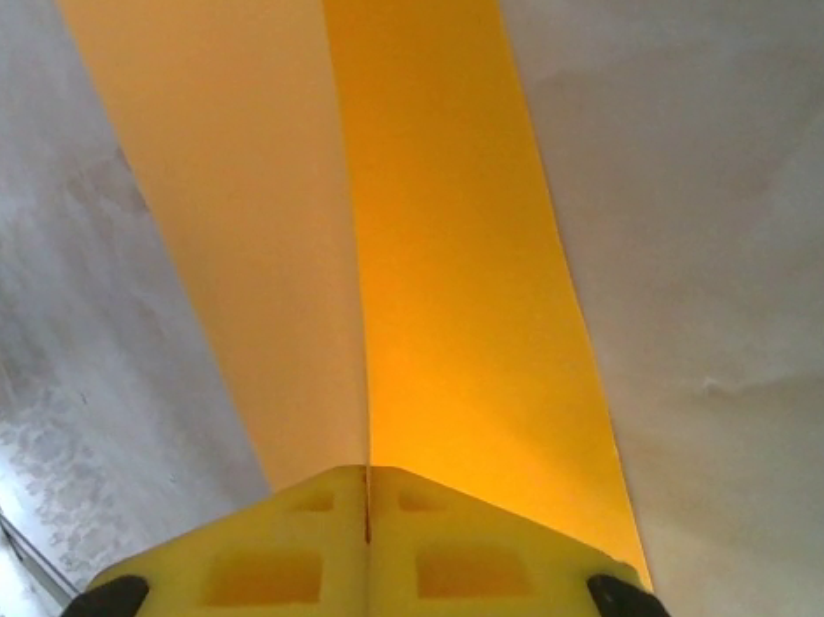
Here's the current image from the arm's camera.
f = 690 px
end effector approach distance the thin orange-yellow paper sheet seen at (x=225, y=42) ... 0.04 metres.
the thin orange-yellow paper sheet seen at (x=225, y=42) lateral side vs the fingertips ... Left.
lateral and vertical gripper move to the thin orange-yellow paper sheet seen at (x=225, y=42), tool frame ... Left by 0.02 metres, then up by 0.05 metres.
